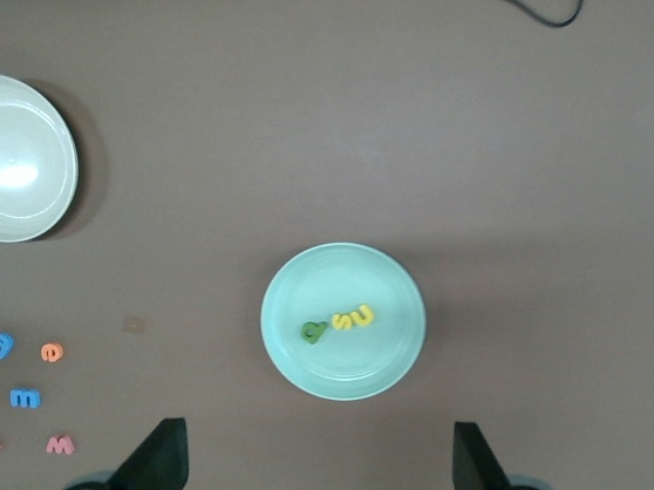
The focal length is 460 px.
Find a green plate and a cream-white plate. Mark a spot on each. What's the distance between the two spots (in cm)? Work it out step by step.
Green plate: pixel (340, 278), depth: about 56.3 cm
Cream-white plate: pixel (13, 161), depth: about 56.8 cm
Difference in the image plane: about 43.9 cm
Depth difference = 56.8 - 56.3 = 0.5 cm
Total distance = sqrt(difference in the image plane^2 + depth difference^2) = sqrt(43.9^2 + 0.5^2) = 43.9 cm
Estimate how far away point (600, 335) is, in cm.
55.7
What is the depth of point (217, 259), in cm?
57.6
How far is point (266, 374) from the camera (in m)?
0.596
